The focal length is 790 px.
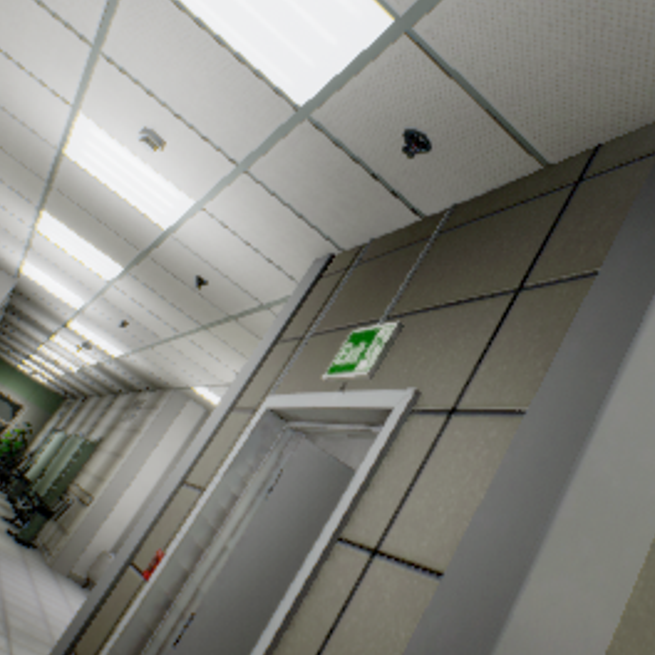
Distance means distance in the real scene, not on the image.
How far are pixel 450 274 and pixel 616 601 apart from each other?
5.63ft

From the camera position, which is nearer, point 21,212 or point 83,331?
point 21,212

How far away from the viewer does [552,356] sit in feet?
7.35

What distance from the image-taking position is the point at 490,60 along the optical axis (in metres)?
2.83

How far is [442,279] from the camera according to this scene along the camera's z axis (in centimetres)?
332

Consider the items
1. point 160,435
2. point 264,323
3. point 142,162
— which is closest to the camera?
point 142,162

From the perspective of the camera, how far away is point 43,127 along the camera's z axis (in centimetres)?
608

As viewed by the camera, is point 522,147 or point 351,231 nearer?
point 522,147

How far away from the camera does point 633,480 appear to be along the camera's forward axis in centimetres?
186

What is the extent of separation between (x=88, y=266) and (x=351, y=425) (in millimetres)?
6584

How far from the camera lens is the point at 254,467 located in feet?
13.1

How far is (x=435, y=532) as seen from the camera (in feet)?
7.13

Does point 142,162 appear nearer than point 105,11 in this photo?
No

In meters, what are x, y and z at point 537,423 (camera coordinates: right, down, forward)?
(0.56, 0.25, 2.04)

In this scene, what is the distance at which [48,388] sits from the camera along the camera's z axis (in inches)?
1163

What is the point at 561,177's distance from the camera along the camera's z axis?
9.73 feet

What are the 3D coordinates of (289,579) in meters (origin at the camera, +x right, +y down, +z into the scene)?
(-0.17, 1.25, 3.98)

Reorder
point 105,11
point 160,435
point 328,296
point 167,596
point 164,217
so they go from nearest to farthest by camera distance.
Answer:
point 167,596 → point 105,11 → point 328,296 → point 164,217 → point 160,435

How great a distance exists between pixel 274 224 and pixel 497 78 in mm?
2548

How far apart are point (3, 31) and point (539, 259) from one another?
3.85m

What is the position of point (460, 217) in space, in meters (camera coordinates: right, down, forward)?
(0.63, -0.51, 3.63)

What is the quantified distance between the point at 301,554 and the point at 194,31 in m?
2.59

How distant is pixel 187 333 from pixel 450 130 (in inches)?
260
